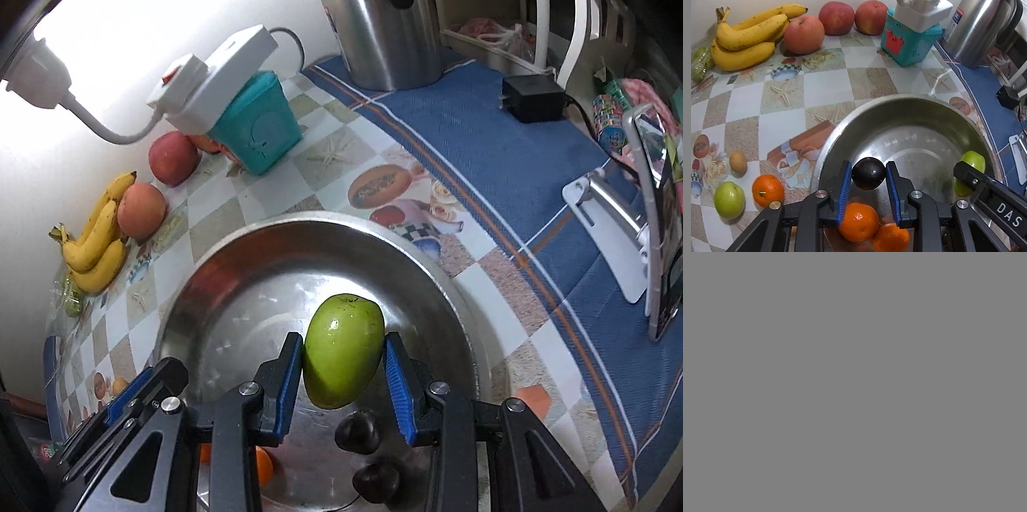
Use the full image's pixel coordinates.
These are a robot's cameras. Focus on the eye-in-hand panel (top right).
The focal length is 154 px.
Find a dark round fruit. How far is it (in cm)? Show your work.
Location: (868, 173)
Endpoints: (856, 185), (881, 161)
Apparent size = sqrt((881 - 856)^2 + (185 - 161)^2) = 35 px
Real size: about 2.8 cm
Distance = focal length * real size / apparent size = 154 * 2.8 / 35 = 12.3 cm
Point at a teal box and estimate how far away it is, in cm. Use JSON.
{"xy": [910, 44], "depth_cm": 21.1}
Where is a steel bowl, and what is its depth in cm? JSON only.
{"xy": [914, 103], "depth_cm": 18.5}
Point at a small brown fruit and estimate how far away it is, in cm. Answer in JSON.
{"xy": [738, 161], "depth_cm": 12.6}
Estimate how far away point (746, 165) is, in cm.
14.4
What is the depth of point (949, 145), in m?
0.195
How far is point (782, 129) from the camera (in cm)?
17.2
